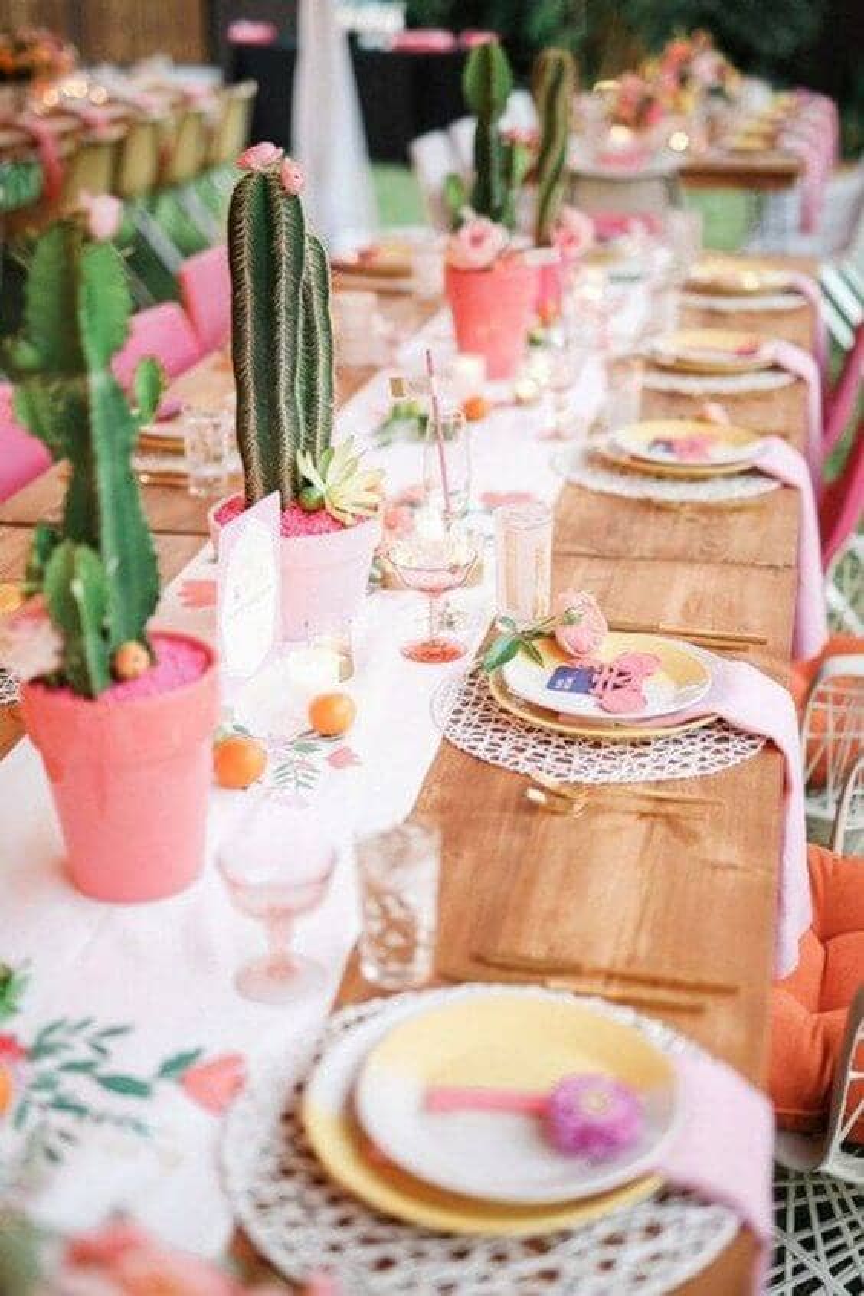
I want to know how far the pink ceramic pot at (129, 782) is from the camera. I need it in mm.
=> about 2033 millimeters
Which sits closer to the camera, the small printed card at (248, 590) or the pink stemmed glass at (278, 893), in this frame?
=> the pink stemmed glass
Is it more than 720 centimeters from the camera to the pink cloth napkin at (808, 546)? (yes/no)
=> no
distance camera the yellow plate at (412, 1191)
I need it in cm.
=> about 176.0 centimeters
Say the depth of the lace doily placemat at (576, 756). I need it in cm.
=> about 231.1 centimeters
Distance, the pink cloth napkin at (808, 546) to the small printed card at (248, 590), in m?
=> about 1.003 meters
